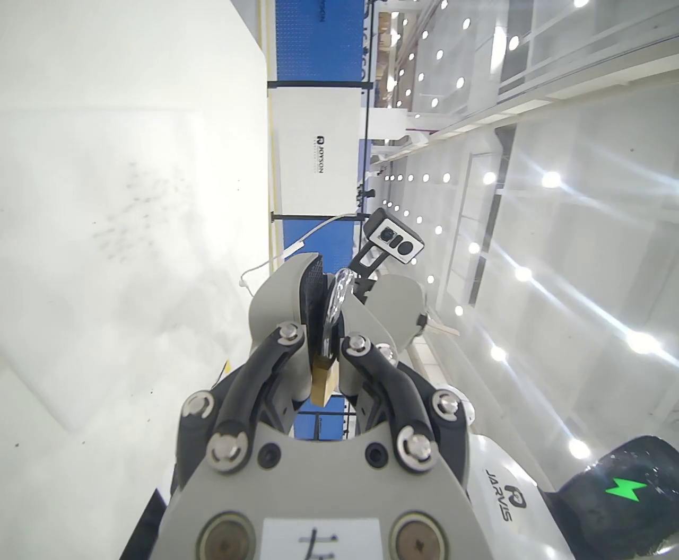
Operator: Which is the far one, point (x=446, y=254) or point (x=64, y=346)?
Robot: point (x=446, y=254)
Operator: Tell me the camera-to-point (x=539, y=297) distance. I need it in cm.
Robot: approximately 670 centimetres
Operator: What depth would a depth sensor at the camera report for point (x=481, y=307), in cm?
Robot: approximately 845 centimetres
